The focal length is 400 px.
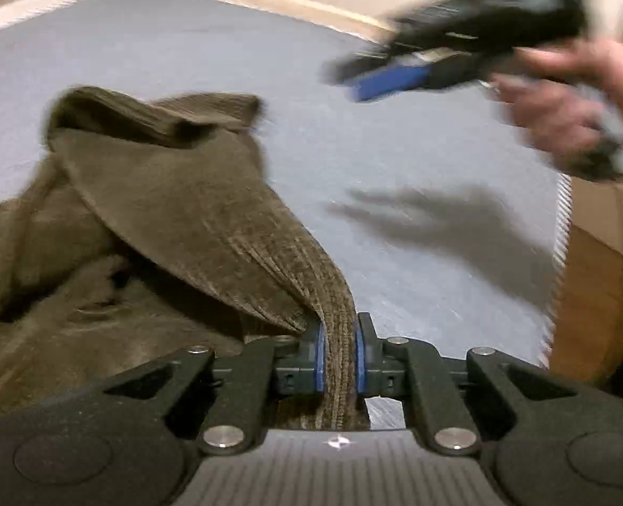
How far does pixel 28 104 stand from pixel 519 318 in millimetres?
734

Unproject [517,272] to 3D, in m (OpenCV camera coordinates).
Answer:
(0.209, 0.023, 0.364)

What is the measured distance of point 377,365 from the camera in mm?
104

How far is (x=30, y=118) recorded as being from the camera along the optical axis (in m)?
0.456

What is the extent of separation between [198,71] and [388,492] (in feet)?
2.271

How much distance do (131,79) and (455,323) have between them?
1.981 ft

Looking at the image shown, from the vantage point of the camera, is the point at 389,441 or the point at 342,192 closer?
the point at 389,441

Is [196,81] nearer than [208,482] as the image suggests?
No

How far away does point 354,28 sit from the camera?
0.888m

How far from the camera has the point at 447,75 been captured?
0.248m

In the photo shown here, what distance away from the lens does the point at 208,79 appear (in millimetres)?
589

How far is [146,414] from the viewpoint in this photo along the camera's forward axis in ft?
0.220

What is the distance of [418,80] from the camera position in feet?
0.832

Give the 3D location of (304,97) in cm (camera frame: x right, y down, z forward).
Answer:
(-1.4, -23.8, 57.4)

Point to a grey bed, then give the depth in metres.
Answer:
(194, 48), 0.694 metres

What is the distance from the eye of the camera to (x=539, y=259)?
38.3 cm

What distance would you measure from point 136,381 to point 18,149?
498mm
